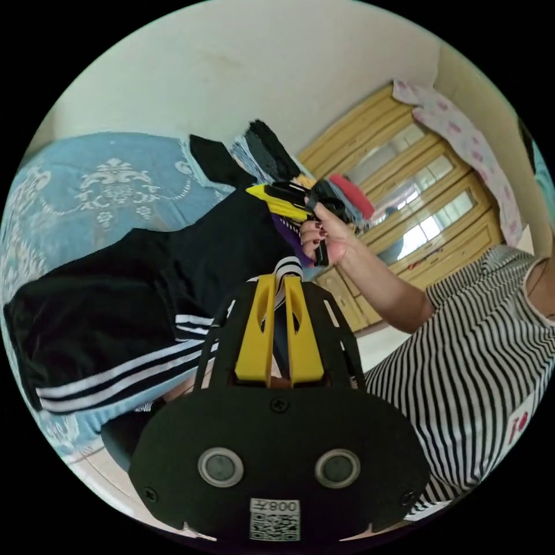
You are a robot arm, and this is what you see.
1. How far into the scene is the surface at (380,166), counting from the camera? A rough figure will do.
That's 1.3m.
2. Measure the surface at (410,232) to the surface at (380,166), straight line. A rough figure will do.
roughly 0.8m
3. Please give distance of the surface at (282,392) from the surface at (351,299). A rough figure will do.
I get 2.3m.
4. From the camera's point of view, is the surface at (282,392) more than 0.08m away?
no
